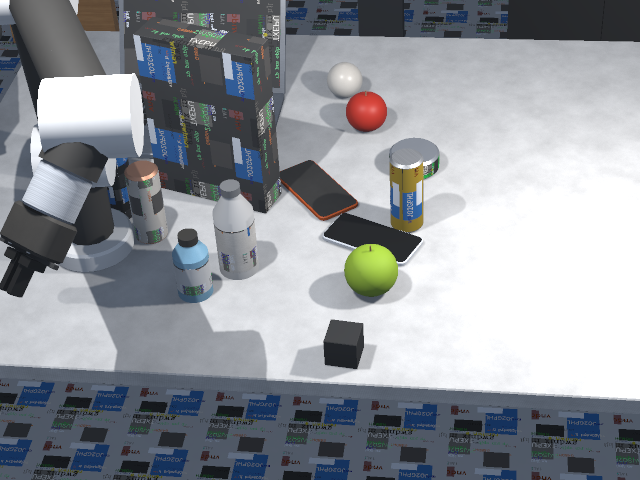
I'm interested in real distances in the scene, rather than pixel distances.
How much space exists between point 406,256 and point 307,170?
28.6cm

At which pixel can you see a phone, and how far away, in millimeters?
[317,190], 2157 millimeters

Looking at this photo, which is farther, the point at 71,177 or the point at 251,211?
the point at 251,211

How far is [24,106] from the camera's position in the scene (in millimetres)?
2421

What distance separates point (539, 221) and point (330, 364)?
461 millimetres

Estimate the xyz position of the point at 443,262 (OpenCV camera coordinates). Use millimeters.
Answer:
(193, 35, 2010)

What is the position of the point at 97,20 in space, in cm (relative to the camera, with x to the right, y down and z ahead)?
(-67.8, -66.9, 392.3)

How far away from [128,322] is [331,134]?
567 millimetres

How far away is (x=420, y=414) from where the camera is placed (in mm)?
2721

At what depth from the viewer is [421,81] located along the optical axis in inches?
95.17

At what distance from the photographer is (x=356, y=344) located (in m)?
1.810

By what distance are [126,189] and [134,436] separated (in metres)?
0.797

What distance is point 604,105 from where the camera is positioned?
232.4 cm

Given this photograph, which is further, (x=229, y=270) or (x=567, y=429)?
(x=567, y=429)

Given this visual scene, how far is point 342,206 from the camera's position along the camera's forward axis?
6.955ft

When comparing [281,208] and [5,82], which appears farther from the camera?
[5,82]

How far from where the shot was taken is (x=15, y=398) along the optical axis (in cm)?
282.0

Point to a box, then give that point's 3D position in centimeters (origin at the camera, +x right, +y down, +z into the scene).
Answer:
[209,110], at (-17.5, -20.5, 204.1)

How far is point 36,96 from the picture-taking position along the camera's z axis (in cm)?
184.2
